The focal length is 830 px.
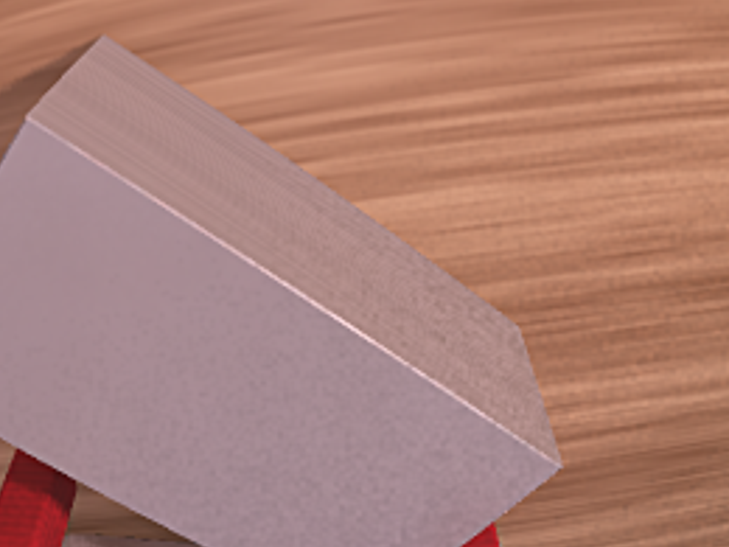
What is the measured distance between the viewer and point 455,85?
4.59 inches

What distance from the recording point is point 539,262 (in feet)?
0.432

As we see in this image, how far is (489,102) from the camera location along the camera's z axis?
118 millimetres

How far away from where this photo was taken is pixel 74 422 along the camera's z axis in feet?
0.331

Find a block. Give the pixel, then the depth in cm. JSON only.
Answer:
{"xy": [228, 343], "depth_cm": 9.6}

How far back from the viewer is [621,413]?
0.149 meters
